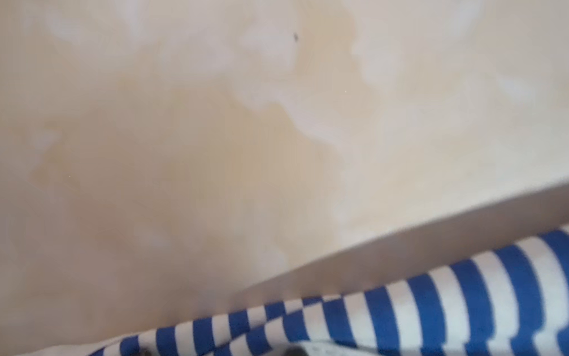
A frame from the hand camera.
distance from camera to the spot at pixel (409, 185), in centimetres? Roughly 9.3 cm from the viewpoint.
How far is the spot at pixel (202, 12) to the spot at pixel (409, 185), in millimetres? Somewhere around 59 mm.
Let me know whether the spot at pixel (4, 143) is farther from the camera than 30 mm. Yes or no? Yes.
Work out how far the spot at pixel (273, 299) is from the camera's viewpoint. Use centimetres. It's 9.6 cm away.
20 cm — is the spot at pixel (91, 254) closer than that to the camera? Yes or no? Yes.
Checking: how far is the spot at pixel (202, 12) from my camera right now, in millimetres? Maybe 80 mm.
